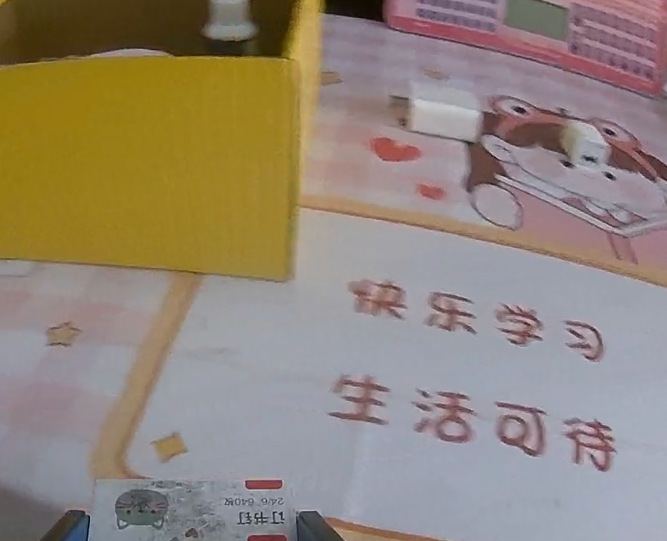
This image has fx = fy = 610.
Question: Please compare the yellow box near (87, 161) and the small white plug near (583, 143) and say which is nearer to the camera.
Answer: Closer: the yellow box

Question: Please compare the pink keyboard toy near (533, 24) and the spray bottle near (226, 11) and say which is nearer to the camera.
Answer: Closer: the spray bottle

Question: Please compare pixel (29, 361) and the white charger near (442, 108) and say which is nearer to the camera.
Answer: Closer: pixel (29, 361)

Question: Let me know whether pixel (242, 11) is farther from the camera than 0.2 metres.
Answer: yes

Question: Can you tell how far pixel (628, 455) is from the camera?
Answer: Somewhere near 25.3 centimetres.

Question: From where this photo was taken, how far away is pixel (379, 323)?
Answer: I'd say 29.6 centimetres.

